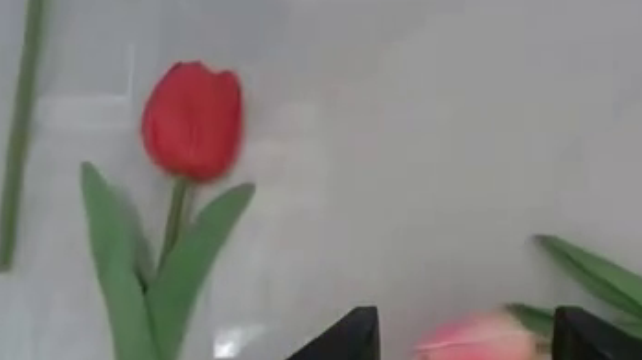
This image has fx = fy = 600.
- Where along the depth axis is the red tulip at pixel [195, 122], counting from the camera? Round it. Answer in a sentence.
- From the lens, the red tulip at pixel [195, 122] is about 9 in away.
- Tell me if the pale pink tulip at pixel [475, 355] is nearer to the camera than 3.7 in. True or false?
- false
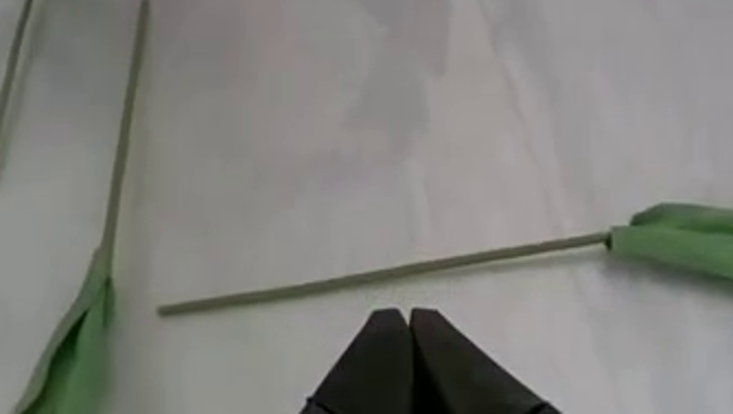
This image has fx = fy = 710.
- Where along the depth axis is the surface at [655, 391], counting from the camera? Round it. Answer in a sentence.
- From the lens, the surface at [655, 391] is about 10 in away.
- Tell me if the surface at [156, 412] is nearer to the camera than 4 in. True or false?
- false
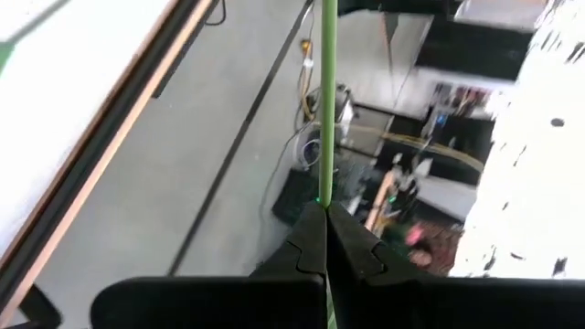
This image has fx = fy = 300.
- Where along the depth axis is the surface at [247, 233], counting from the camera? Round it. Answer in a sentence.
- From the lens, the surface at [247, 233] is about 100 in away.
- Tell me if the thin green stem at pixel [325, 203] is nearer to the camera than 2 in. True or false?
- false
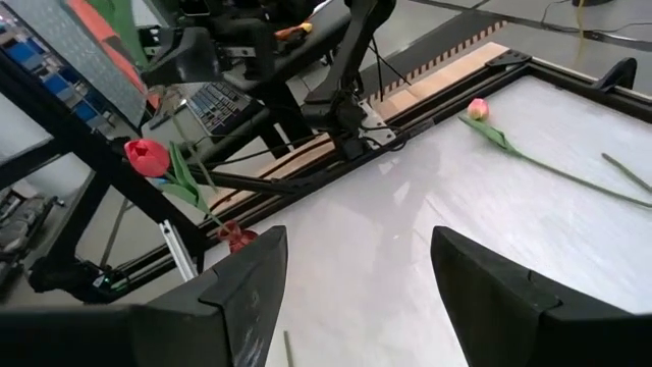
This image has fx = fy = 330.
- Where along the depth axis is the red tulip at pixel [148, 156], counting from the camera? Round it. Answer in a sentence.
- From the lens, the red tulip at pixel [148, 156] is about 12 in away.
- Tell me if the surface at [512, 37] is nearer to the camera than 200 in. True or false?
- true
